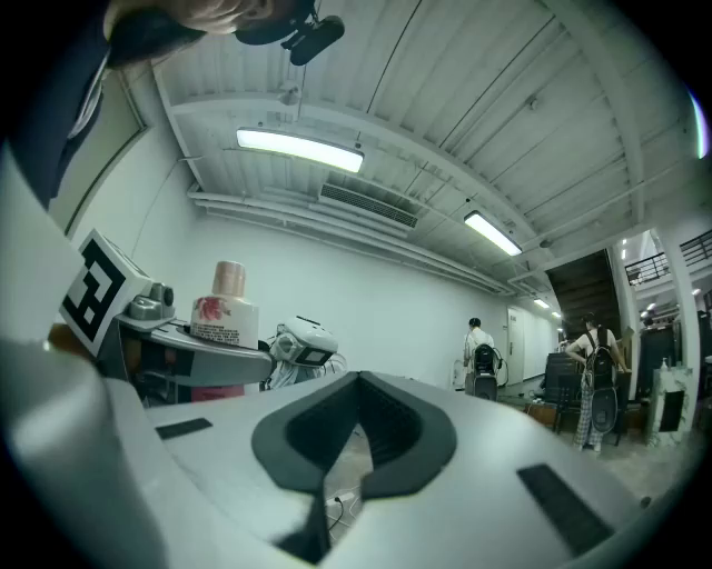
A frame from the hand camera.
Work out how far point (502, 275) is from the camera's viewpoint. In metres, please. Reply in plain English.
It's roughly 3.23m from the lens.
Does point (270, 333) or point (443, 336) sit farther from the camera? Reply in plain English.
It would be point (443, 336).
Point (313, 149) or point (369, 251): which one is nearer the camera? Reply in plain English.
That's point (313, 149).
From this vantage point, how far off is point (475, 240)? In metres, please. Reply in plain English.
Looks like 2.45m.
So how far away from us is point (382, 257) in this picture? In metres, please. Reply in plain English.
2.77m or so.
